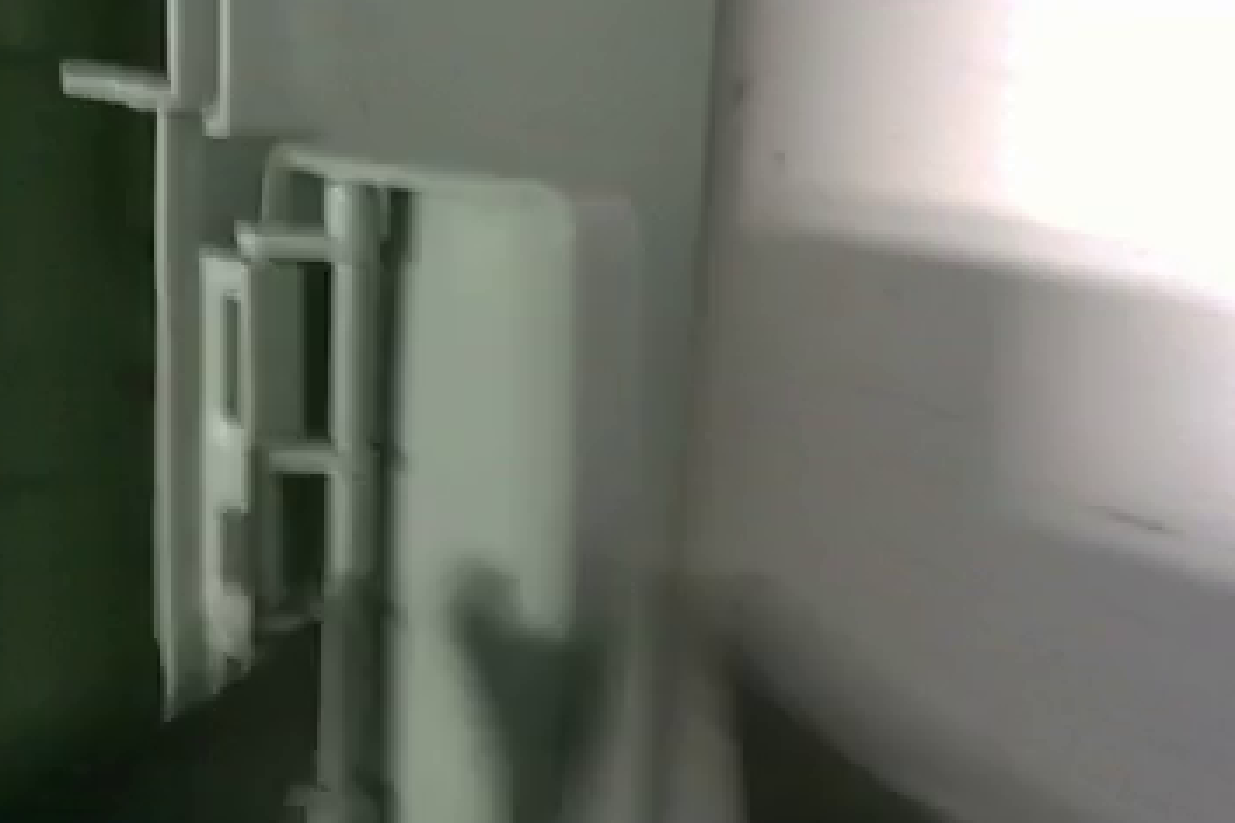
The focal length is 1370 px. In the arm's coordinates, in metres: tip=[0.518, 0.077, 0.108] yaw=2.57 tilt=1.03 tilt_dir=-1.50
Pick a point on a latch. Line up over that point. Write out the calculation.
Latch: at (402, 535)
Where the gripper would land: (518, 601)
Gap right in the image ≈ -0.016 m
Gap up in the image ≈ 0.005 m
Image right, in the arm's axes = (cos(yaw), sin(yaw)) = (cos(2.57), sin(2.57)) = (-0.841, 0.541)
Image up, in the arm's axes = (-sin(yaw), cos(yaw)) = (-0.541, -0.841)
Move = gap right × image right + gap up × image up = -0.016 × (-0.841, 0.541) + 0.005 × (-0.541, -0.841) = (0.011, -0.013) m
New position = tip + move = (0.518, 0.077) + (0.011, -0.013) = (0.529, 0.064) m
Length of the move = √(0.011² + (-0.013)²) = 0.017 m
Lined up to begin with (within 0.02 m)? 0.017 < 0.02, so yes
